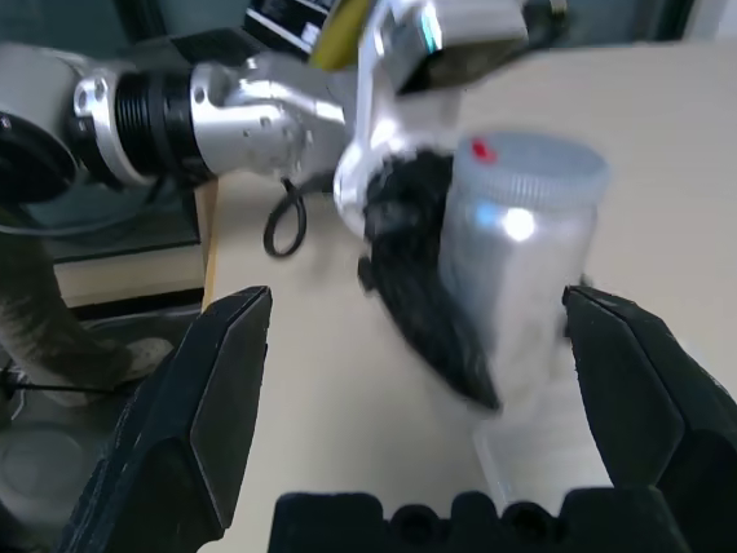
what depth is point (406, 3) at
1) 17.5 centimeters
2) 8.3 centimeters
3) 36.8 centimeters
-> 1
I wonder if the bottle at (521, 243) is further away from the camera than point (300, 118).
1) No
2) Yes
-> 1
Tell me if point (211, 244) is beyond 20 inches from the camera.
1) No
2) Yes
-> 1
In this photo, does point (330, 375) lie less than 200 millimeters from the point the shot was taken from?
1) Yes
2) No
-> 2
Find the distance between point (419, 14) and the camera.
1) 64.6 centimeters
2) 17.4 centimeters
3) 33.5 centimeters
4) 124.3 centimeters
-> 2
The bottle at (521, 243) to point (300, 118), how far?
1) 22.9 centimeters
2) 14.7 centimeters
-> 2
